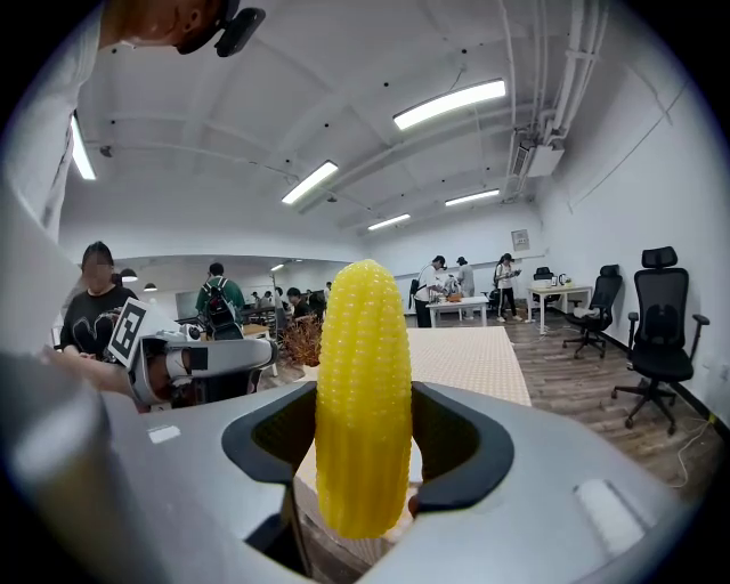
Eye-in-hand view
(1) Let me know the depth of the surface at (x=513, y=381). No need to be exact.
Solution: 41cm
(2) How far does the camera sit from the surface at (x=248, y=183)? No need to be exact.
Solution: 267cm
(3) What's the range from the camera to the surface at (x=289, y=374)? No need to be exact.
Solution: 233cm
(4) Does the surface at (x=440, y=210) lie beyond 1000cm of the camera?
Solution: No
